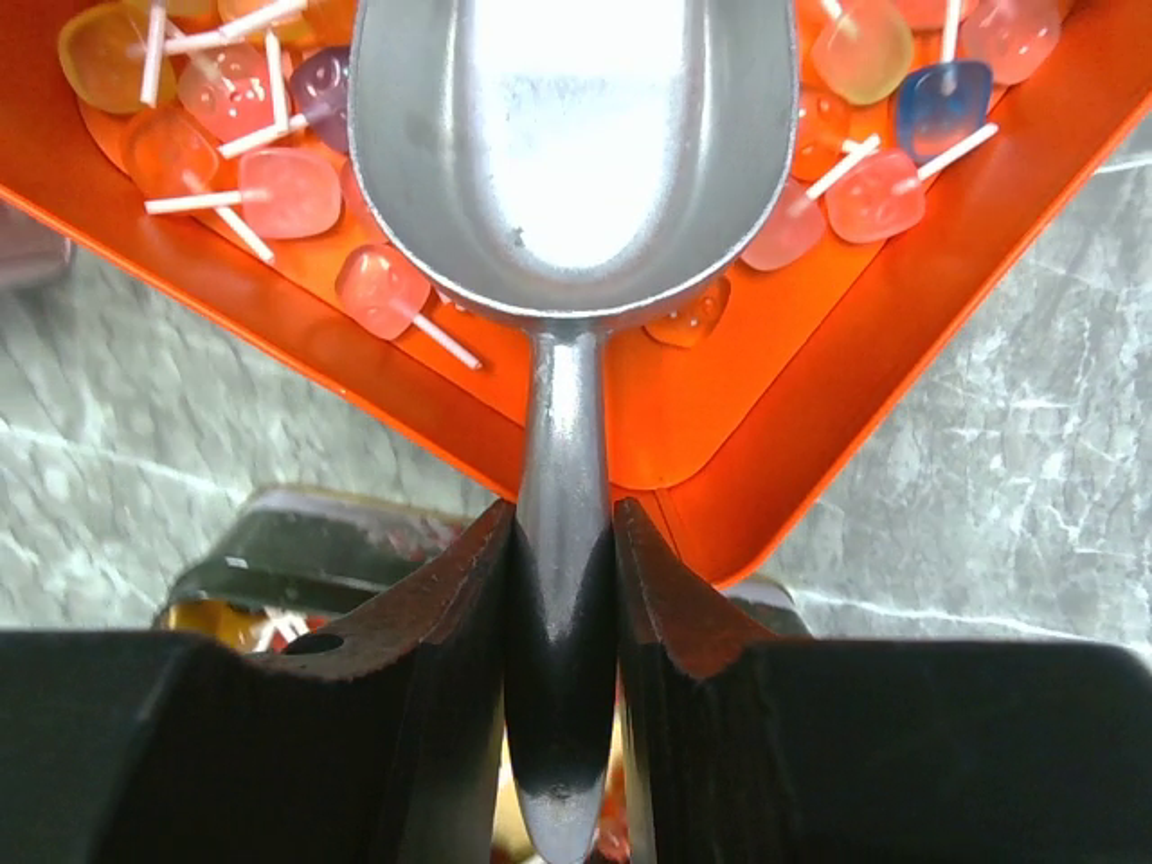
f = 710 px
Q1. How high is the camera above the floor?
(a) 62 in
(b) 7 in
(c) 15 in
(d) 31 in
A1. (b)

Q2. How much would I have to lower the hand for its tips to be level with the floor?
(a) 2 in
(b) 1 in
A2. (a)

